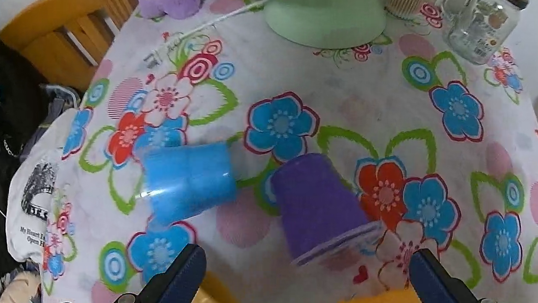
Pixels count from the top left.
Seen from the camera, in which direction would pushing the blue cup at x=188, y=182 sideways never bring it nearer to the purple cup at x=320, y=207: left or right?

left

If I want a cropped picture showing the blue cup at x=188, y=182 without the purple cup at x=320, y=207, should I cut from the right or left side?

right

